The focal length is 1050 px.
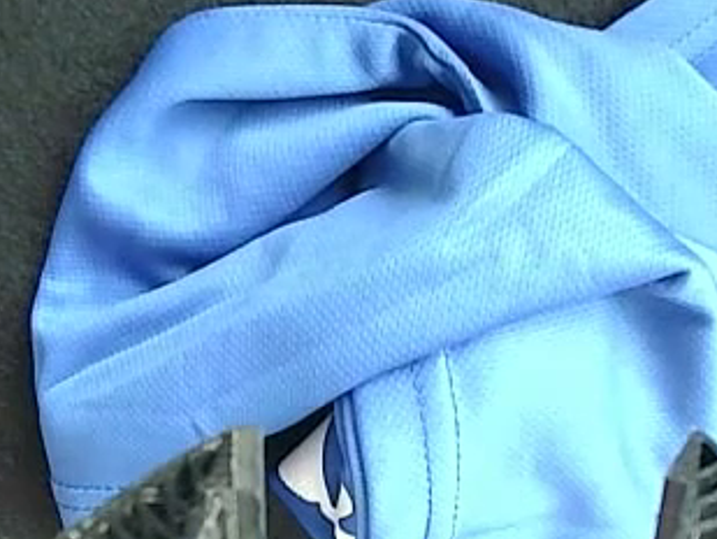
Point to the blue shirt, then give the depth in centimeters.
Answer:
(488, 358), 24.5 centimeters

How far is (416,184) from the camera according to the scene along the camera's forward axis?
244 millimetres

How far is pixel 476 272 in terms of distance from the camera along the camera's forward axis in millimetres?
230

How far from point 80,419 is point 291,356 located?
0.187ft

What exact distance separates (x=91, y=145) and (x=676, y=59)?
0.146m

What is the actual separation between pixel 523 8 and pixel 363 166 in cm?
5.9

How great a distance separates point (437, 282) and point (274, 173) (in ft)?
0.175

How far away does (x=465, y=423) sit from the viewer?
0.246m

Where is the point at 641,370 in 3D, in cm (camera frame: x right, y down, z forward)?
(6.8, 2.4, 25.5)

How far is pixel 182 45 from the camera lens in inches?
10.09

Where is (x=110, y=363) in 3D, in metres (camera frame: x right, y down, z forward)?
(-0.060, 0.023, 0.255)

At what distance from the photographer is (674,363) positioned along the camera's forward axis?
10.02 inches

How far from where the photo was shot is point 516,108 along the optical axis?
0.846ft

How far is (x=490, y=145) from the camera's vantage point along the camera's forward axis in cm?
23.5

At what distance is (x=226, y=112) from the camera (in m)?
0.260
